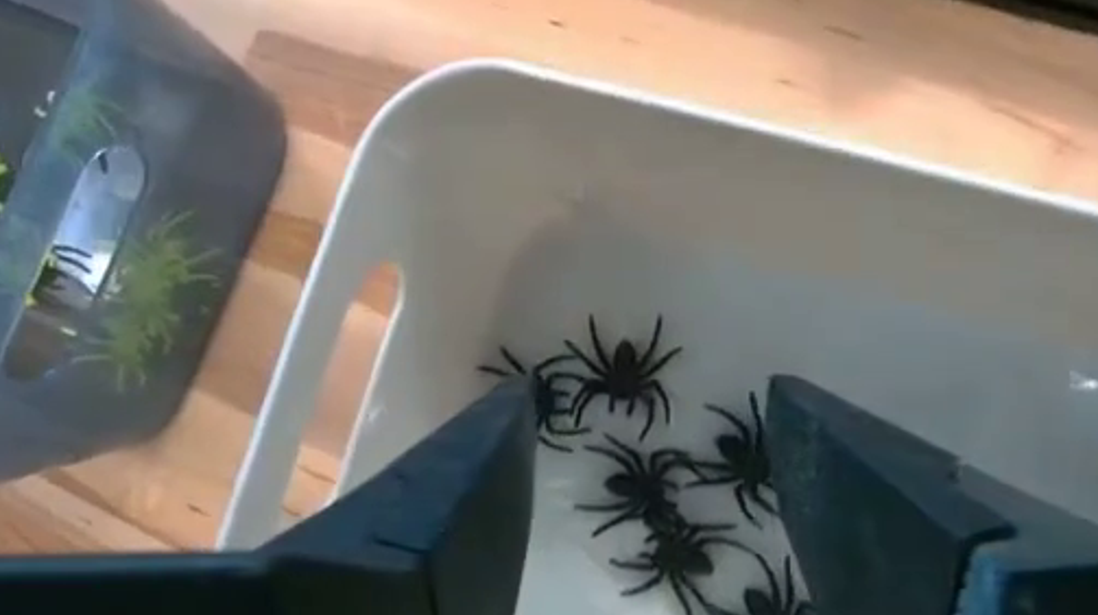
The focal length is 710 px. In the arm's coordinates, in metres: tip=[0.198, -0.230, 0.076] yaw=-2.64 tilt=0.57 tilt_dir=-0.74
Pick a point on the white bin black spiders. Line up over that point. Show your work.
White bin black spiders: at (625, 371)
Going straight down, the gripper lands at: (696, 404)
Gap right in the picture: about -0.019 m
Gap up in the picture: about 0.009 m
Picture right, in the arm's axes = (cos(yaw), sin(yaw)) = (cos(-2.64), sin(-2.64)) = (-0.877, -0.481)
Picture up, in the arm's axes = (-sin(yaw), cos(yaw)) = (0.481, -0.877)
Move = gap right * picture right + gap up * picture up = -0.019 * (-0.877, -0.481) + 0.009 * (0.481, -0.877) = (0.021, 0.001) m
New position = tip + move = (0.198, -0.230) + (0.021, 0.001) = (0.219, -0.229) m
Length of the move = sqrt(0.021^2 + 0.001^2) = 0.021 m
Lined up before moving (within 0.02 m)? 0.021 >= 0.02, so no
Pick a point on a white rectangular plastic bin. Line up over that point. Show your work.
White rectangular plastic bin: at (426, 175)
Going straight down, the gripper lands at: (696, 404)
Gap right in the picture: about -0.049 m
Gap up in the picture: about 0.046 m
Picture right, in the arm's axes = (cos(yaw), sin(yaw)) = (cos(-2.64), sin(-2.64)) = (-0.877, -0.481)
Picture up, in the arm's axes = (-sin(yaw), cos(yaw)) = (0.481, -0.877)
Move = gap right * picture right + gap up * picture up = -0.049 * (-0.877, -0.481) + 0.046 * (0.481, -0.877) = (0.065, -0.017) m
New position = tip + move = (0.198, -0.230) + (0.065, -0.017) = (0.263, -0.247) m
Length of the move = sqrt(0.065^2 + (-0.017)^2) = 0.067 m
Lined up before moving (within 0.02 m)? 0.067 >= 0.02, so no
